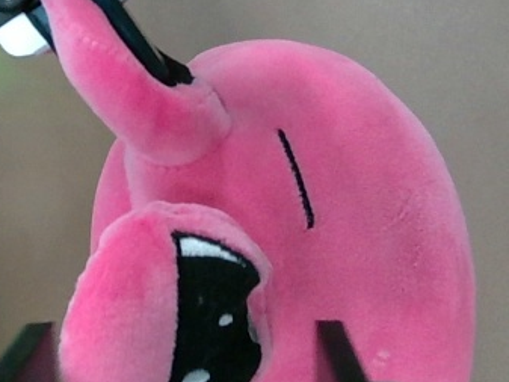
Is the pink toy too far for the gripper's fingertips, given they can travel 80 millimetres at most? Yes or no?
No
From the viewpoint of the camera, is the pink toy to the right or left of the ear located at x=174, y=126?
Right
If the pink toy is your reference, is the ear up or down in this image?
Up
